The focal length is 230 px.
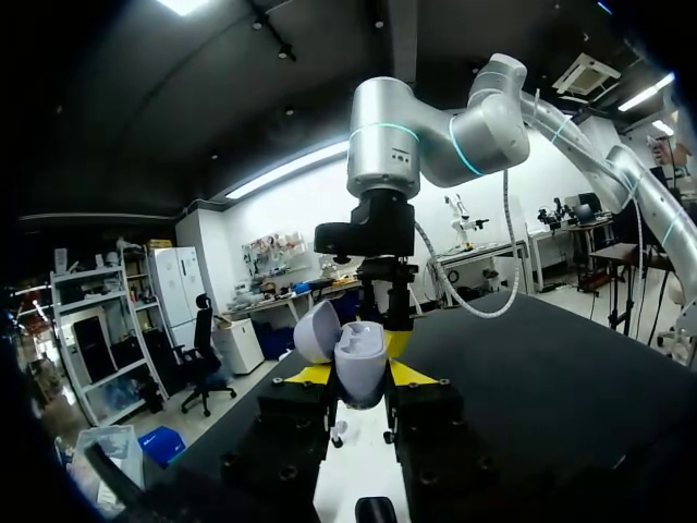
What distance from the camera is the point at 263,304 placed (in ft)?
9.182

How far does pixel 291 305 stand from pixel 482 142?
111.03 inches

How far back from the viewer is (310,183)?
3.203 metres

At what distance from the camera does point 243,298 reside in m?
3.074

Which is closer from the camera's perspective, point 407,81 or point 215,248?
point 407,81

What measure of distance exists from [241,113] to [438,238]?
10.433 ft

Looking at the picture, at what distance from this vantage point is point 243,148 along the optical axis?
9.322ft

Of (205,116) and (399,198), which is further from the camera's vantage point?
(205,116)

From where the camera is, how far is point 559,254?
265.6 cm

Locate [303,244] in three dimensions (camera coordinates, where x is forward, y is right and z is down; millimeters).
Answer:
(3231, -886, -430)

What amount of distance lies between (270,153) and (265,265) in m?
1.736

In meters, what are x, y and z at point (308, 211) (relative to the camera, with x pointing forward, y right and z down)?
(3.225, -0.820, -0.916)

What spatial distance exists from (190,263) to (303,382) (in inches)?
146.44

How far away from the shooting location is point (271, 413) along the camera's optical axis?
70mm

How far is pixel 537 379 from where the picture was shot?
0.701ft

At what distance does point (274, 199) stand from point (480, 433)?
374.5cm

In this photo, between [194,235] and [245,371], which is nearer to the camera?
[245,371]

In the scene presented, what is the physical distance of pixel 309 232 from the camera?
10.616 feet

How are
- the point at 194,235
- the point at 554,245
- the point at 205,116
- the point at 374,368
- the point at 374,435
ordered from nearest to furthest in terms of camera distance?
the point at 374,368, the point at 374,435, the point at 205,116, the point at 554,245, the point at 194,235

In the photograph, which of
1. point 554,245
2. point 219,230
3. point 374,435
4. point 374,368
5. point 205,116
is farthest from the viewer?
point 219,230

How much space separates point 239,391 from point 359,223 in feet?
8.086

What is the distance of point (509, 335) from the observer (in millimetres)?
361

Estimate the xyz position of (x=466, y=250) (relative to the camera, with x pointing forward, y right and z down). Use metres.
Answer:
(2.348, 1.122, -0.267)
